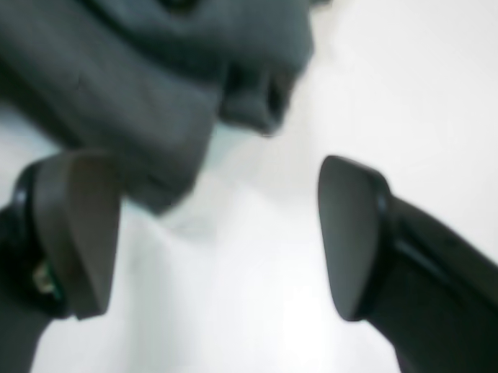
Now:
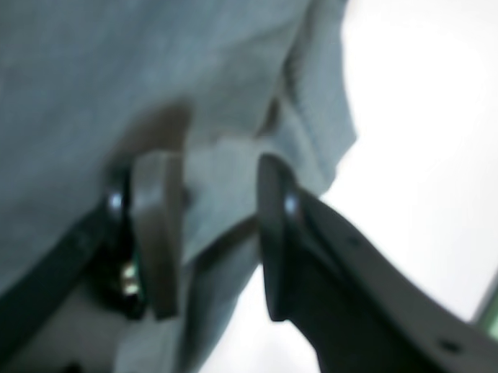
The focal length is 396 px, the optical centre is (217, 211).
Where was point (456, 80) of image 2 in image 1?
[440, 206]
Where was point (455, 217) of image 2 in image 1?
hidden
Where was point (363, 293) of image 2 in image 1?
on the gripper
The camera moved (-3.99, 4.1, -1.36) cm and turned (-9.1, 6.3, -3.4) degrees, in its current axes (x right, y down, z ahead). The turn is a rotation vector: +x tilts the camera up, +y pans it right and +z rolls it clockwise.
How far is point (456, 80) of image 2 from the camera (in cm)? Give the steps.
Match in image 1: (440, 206)
Lens distortion: small
With the camera's turn undone = (440, 206) rotated by (9.1, -6.3, 3.4) degrees = (390, 156)
Parallax in y = 156 - 80 = 76 px
Pixels from centre = 156 - 211 = -55 px
Depth = (focal length * move down - pixels from centre * move ahead) / parallax = (396 * 4.1 - (-55) * (-1.36)) / 76 = (1623.6 - 74.8) / 76 = 1548.8 / 76 = 20.4 cm
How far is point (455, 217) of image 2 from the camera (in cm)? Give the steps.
Match in image 1: hidden, so can't triangulate
Depth: about 22.8 cm
